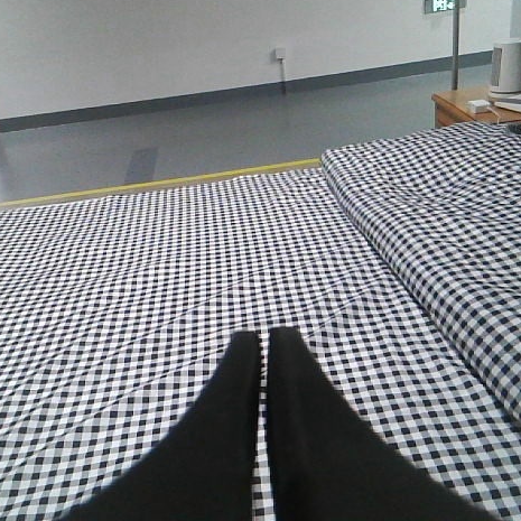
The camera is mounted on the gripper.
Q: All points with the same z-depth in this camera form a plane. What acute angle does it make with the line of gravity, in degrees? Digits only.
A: 28
